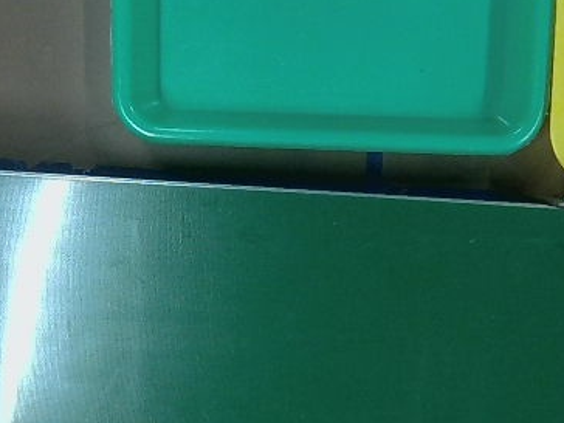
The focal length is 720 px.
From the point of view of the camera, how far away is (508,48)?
0.42 meters

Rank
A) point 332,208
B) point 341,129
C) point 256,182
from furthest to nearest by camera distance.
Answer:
point 256,182 → point 341,129 → point 332,208

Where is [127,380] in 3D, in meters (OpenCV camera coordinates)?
(-0.086, 0.094, 0.401)

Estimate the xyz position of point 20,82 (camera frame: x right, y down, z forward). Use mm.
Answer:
(-162, -80, 459)

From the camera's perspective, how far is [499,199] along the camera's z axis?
421 mm

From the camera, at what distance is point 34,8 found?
0.45 metres

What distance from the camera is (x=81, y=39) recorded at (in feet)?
1.48

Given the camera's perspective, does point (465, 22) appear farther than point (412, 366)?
Yes

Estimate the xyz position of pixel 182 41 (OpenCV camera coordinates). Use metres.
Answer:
(-0.060, -0.103, 0.444)

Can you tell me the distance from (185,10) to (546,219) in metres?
0.24

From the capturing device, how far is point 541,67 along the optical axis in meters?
0.41

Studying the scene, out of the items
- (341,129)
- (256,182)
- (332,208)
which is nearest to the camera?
(332,208)

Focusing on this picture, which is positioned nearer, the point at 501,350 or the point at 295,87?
the point at 501,350

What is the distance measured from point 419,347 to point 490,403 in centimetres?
5.0

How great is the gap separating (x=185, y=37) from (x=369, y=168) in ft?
0.45

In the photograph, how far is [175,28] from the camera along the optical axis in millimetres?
444

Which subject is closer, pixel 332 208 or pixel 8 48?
pixel 332 208

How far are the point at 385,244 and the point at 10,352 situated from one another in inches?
8.52

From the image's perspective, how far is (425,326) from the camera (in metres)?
0.38

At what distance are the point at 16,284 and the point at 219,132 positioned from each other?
14.1 centimetres

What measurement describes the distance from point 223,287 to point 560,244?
0.18m

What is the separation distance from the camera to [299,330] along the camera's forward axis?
15.35 inches

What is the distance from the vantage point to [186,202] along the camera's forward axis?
38.8 centimetres
